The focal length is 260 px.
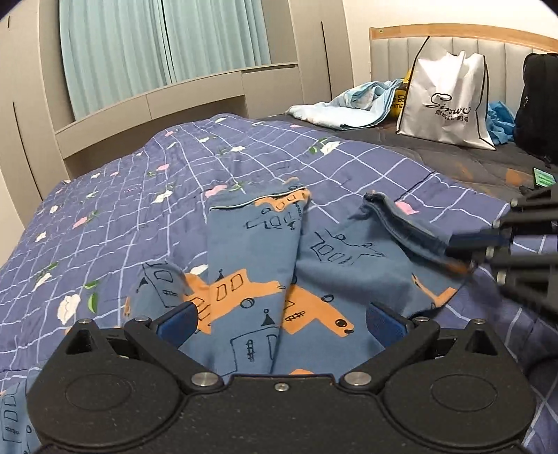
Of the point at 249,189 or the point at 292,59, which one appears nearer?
the point at 249,189

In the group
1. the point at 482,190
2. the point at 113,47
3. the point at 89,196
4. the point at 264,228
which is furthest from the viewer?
the point at 113,47

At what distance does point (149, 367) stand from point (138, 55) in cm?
236.3

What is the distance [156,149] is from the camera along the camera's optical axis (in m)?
0.93

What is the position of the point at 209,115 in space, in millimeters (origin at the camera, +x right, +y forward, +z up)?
(-537, 1686, 897)

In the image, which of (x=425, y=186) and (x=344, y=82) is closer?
(x=425, y=186)

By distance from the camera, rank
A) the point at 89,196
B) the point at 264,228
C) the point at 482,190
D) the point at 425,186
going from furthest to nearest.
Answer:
the point at 89,196 → the point at 482,190 → the point at 425,186 → the point at 264,228

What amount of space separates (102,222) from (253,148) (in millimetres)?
392

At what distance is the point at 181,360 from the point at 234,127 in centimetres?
93.6

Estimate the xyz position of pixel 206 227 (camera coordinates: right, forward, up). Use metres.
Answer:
(-0.095, 0.315, 0.015)

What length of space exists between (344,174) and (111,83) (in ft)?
7.09

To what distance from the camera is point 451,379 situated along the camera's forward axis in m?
0.05

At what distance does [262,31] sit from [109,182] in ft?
6.71

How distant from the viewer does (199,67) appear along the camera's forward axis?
1.75 m

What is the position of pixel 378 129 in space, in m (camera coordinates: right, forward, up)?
(0.345, 0.840, 0.399)

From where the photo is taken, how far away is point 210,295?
215 mm

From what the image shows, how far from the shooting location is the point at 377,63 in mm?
1371

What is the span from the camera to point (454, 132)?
610 millimetres

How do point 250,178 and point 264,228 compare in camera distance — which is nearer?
point 264,228

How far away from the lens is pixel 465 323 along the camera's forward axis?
0.15m

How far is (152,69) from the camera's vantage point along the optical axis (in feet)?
5.21

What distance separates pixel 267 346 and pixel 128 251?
281 mm

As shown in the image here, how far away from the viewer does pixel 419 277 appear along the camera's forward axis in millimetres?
201
